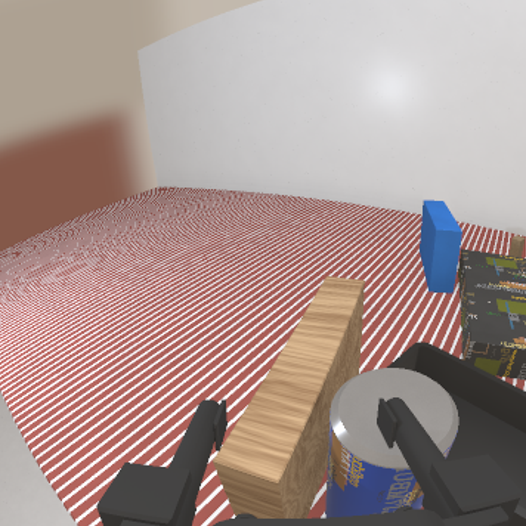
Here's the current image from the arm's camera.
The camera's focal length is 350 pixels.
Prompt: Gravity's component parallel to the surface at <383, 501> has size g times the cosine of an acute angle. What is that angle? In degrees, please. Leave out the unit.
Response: 0

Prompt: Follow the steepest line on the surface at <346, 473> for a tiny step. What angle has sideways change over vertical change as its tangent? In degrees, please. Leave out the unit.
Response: 0

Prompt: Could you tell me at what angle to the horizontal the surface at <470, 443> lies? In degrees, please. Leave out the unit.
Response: 0

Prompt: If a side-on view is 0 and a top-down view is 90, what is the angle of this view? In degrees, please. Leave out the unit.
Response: 25

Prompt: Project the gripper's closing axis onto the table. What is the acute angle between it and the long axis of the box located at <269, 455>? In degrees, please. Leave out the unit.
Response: 68

